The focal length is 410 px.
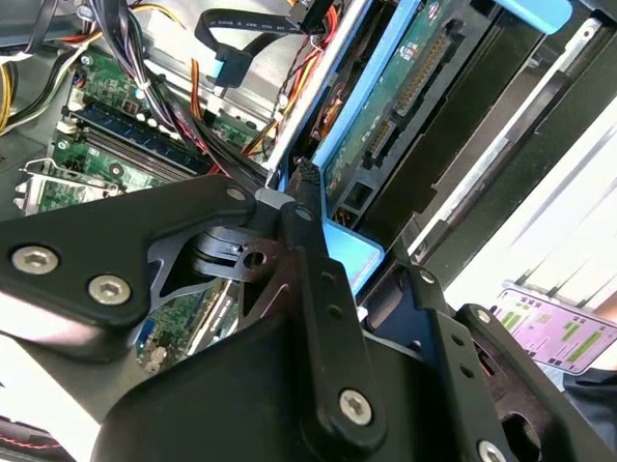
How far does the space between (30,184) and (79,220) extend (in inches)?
11.70

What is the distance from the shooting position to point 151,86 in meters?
0.25

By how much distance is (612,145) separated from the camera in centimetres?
34.6

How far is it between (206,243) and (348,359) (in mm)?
52

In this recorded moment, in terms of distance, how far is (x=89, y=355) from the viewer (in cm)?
6.4

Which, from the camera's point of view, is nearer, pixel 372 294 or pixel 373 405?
pixel 373 405

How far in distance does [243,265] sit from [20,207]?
303mm

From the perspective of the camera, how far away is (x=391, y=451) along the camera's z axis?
0.218 feet

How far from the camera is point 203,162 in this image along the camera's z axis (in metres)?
0.33

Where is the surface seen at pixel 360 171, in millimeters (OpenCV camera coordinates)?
(19, -22, 151)

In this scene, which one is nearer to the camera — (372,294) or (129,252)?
(129,252)

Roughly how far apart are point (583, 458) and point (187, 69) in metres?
0.32

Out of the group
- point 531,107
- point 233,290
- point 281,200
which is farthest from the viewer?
point 233,290

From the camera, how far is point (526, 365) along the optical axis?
0.10 metres

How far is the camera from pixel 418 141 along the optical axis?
13.5cm

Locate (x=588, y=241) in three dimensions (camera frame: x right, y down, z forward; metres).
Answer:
(0.270, 0.010, 0.390)

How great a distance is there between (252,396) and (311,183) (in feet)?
0.33

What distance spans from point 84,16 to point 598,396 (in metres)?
0.65

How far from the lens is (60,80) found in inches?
11.85

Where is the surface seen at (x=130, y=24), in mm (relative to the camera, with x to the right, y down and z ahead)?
(-99, -115, 229)

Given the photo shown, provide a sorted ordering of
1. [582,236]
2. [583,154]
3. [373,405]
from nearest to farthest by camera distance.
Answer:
[373,405]
[583,154]
[582,236]

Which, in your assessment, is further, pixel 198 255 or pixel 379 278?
pixel 379 278

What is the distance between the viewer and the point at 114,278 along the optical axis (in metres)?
0.07
